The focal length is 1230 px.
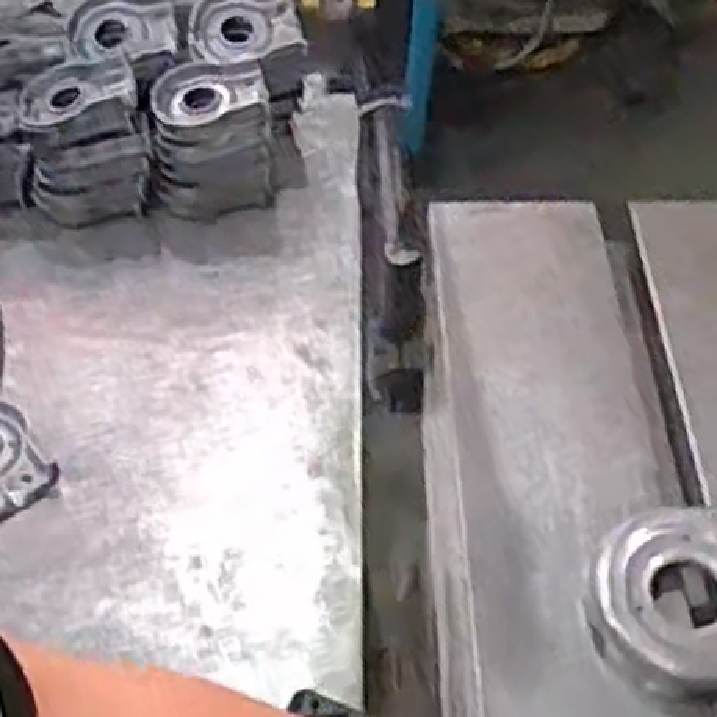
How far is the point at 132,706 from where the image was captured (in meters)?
0.38

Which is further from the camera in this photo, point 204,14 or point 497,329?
point 204,14

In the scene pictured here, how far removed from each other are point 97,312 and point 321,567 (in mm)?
380

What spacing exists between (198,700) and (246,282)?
942 millimetres

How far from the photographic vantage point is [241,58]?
1.41m

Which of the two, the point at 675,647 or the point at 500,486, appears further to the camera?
the point at 500,486

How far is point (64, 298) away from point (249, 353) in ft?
0.69

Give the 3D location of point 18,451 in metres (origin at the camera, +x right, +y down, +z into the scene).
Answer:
(-0.324, 0.089, 1.172)

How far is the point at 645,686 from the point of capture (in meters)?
0.64

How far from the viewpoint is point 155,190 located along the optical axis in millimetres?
1353

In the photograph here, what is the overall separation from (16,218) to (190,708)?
3.494 feet

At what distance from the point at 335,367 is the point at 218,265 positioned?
7.87 inches

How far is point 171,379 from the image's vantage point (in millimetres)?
1248

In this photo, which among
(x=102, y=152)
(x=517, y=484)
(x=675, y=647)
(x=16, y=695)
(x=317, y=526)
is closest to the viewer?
(x=16, y=695)

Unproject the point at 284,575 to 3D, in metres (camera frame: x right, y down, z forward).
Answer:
(-0.066, 0.192, 1.109)

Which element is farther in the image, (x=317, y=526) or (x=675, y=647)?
(x=317, y=526)

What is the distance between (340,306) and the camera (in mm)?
1288

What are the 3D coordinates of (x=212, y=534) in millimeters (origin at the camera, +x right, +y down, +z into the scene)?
(-133, 160, 1131)

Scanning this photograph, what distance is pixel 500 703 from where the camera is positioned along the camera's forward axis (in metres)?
0.64

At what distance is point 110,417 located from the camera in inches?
47.94

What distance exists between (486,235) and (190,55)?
2.298 feet

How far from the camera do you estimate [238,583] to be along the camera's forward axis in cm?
110.2

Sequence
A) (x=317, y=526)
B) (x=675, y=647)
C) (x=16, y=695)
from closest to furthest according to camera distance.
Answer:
(x=16, y=695) < (x=675, y=647) < (x=317, y=526)
